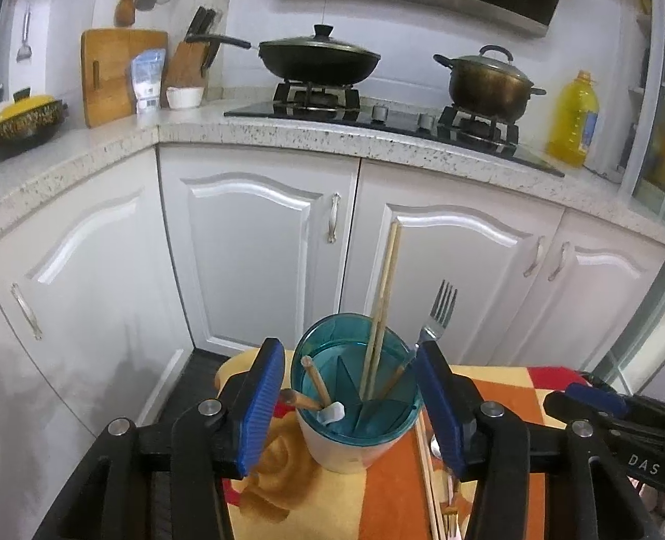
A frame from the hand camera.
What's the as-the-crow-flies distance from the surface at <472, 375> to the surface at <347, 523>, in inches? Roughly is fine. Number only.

11

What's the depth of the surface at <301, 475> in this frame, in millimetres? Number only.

295

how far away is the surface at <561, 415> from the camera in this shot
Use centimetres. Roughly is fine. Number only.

16

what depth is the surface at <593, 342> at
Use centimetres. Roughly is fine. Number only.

72

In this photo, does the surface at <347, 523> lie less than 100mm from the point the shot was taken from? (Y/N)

N

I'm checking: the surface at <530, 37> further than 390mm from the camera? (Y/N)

Y

